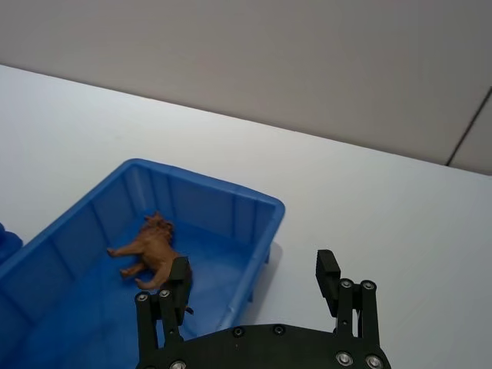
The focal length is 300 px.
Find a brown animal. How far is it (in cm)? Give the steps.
Pixel: (151, 244)
Endpoints: (122, 277), (171, 235)
Size in pixels = √((171 - 122)² + (277 - 235)²) = 65 px
Real size ≈ 6.0 cm
Depth = focal length × real size / size in pixels = 300 × 6.0 / 65 = 27.7 cm
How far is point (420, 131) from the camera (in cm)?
44.5
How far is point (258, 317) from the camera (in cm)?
27.7
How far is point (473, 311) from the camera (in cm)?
28.7
